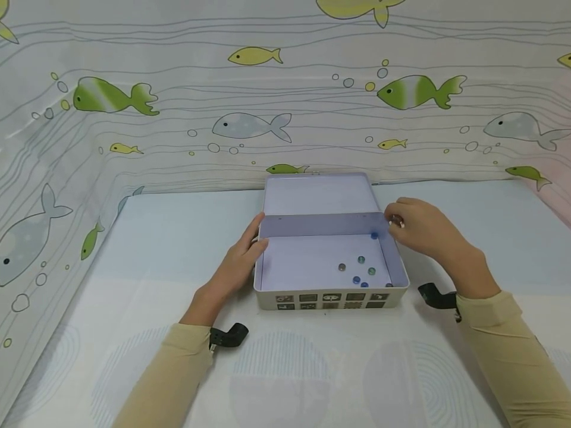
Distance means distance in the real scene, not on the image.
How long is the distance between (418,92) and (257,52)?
320 millimetres

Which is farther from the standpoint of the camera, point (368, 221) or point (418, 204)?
point (368, 221)

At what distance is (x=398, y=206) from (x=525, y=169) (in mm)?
471

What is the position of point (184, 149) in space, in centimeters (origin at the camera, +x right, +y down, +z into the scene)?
(-22.3, -15.9, 62.0)

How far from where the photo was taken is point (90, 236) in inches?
20.90

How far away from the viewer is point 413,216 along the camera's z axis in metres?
0.420

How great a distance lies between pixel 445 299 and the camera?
1.361ft

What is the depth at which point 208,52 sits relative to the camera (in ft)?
1.540

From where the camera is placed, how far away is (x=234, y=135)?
0.601 metres

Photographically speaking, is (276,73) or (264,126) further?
(264,126)

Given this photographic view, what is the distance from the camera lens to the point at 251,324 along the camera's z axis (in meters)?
0.461

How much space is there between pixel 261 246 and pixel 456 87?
51.3 cm

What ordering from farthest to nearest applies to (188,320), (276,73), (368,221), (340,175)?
1. (340,175)
2. (368,221)
3. (276,73)
4. (188,320)

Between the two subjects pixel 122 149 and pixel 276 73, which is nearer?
pixel 276 73

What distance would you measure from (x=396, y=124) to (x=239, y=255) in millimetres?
446

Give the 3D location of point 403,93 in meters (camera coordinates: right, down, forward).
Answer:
(0.228, -0.260, 0.537)

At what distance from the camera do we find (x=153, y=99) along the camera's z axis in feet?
1.703

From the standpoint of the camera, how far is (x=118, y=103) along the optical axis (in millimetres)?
523

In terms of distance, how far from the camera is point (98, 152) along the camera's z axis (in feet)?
1.875

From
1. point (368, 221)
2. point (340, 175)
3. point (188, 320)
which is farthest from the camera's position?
point (340, 175)

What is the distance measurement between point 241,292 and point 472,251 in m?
0.374

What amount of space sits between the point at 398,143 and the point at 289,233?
0.336 metres

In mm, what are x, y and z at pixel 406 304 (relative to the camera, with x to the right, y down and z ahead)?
(209, 174, 480)
